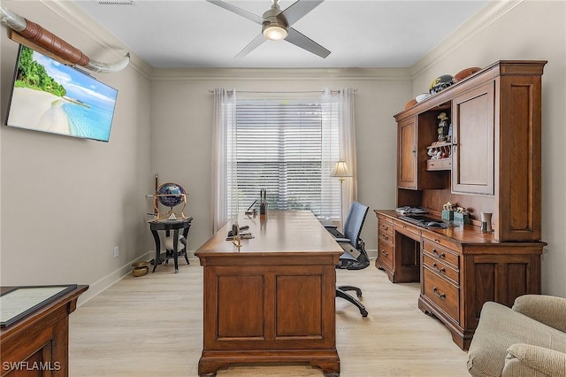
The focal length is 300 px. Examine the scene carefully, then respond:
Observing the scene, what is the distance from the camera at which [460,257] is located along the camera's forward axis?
7.23 feet

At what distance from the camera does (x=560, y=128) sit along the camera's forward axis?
2158mm

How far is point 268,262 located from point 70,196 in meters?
2.17

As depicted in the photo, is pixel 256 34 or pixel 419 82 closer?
pixel 256 34

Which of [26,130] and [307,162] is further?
[307,162]

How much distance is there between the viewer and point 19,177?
229cm

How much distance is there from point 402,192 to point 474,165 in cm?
162

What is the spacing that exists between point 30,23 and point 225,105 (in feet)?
8.27

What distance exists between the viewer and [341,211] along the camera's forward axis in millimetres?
4551

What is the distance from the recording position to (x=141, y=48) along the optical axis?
3832 millimetres

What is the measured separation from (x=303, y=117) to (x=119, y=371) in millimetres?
3781

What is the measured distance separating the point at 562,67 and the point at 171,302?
3872 mm

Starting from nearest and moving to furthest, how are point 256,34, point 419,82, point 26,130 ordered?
point 26,130 < point 256,34 < point 419,82

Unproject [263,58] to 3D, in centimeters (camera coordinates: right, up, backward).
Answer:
(-28, 181, -418)

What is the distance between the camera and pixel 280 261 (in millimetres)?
1911

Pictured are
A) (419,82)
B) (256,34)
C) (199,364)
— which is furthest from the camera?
(419,82)

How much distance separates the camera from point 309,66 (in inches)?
176

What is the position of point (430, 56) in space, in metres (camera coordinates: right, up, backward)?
(1.97, 1.77, -3.99)

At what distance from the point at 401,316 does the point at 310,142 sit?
2751 mm

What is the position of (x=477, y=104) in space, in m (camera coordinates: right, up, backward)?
(1.58, 0.68, -2.43)

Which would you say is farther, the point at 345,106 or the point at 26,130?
the point at 345,106

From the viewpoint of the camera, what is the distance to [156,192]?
4.23m

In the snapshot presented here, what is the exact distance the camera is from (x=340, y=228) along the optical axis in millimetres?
4559
